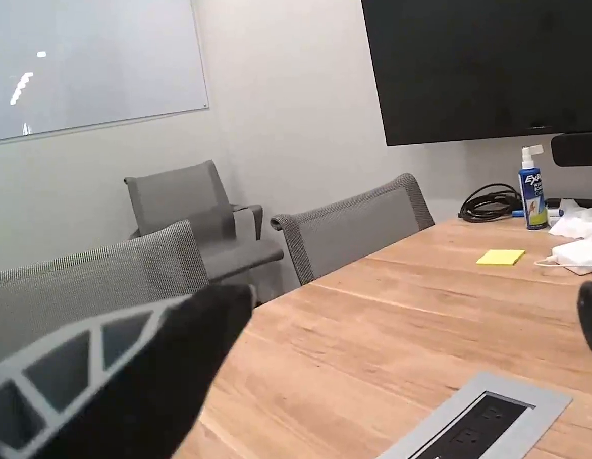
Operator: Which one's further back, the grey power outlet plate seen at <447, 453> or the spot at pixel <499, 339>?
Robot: The spot at pixel <499, 339>
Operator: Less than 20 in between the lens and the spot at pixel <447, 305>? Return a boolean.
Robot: False
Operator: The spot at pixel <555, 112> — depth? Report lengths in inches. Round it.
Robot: 39 in
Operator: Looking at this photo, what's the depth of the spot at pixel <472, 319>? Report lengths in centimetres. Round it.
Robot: 71 cm
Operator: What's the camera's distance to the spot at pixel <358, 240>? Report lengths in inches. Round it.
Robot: 47 in
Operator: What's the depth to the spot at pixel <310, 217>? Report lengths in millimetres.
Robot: 1131 mm
